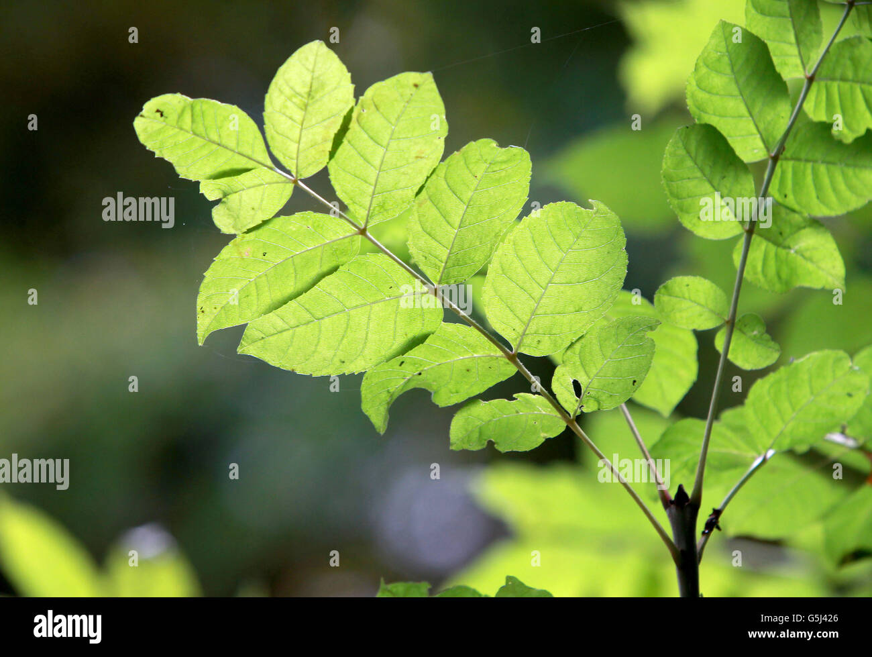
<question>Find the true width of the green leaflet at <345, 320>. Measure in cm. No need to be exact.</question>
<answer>~3 cm.</answer>
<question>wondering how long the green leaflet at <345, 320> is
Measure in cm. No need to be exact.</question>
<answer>~6 cm.</answer>
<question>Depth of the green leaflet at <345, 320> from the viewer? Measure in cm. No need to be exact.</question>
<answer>~29 cm.</answer>
